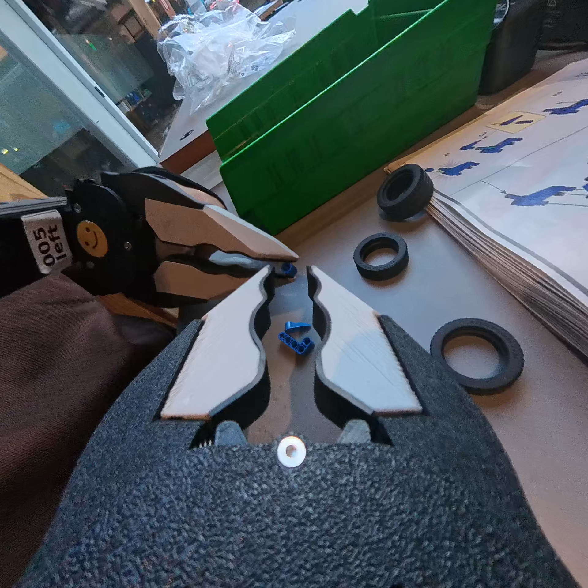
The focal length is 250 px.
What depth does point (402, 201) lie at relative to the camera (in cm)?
20.5

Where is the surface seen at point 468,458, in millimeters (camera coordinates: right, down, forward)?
(39, 36, 54)

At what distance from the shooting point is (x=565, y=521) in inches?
4.07

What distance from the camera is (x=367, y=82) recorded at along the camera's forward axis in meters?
0.214

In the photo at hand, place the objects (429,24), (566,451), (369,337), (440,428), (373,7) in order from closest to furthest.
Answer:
(440,428), (369,337), (566,451), (429,24), (373,7)

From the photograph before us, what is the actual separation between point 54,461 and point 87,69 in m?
5.964

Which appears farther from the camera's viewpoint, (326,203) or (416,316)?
(326,203)

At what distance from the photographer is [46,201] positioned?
16.2cm

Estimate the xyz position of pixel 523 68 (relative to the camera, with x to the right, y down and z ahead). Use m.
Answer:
(0.234, -0.230, 0.252)

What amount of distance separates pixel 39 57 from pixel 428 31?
5007 millimetres

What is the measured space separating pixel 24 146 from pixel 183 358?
470.3cm

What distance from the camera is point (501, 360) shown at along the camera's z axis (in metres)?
0.141

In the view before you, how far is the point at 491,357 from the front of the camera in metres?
0.144

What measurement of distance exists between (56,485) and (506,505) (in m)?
0.244

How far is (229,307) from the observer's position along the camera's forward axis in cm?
10.1

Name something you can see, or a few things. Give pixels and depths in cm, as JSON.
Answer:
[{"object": "small blue pin", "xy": [288, 269], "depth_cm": 15.9}, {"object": "grey mat", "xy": [429, 296], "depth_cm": 18.0}, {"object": "blue angled beam", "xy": [296, 343], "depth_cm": 20.5}]

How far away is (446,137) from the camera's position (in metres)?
0.252

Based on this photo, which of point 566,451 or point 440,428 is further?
point 566,451
